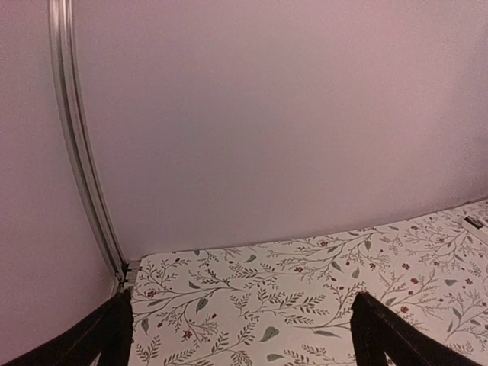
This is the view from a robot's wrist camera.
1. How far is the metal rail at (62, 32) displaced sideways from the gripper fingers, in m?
Something like 0.272 m left.
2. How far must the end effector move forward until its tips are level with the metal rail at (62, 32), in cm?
28.9 cm.
